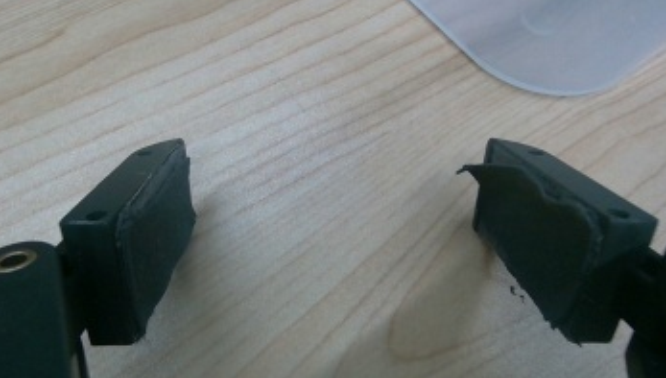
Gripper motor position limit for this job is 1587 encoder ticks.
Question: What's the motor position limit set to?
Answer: 1587 encoder ticks

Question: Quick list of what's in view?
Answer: Two black gripper fingers, translucent plastic item, wood-grain surface

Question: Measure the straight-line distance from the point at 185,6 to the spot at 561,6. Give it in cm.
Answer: 12.5

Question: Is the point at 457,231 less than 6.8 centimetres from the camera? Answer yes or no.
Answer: no

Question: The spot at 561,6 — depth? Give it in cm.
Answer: 14.2

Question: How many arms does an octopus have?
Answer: Eight arms

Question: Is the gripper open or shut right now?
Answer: The gripper is open, with a wide gap between its fingers.

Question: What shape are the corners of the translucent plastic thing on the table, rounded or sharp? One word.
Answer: Rounded

